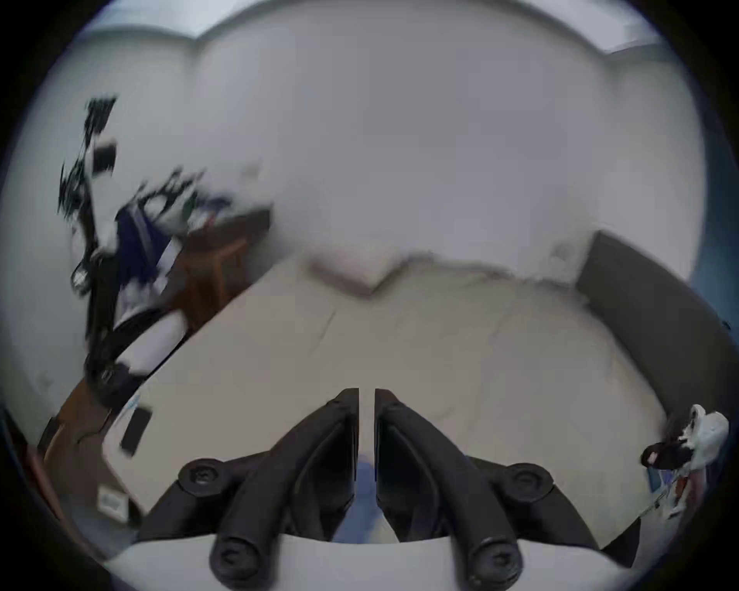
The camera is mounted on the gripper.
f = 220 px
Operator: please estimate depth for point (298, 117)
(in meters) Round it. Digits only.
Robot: 1.01
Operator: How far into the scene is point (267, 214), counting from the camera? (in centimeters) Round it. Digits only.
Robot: 134
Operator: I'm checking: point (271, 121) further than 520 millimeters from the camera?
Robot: yep
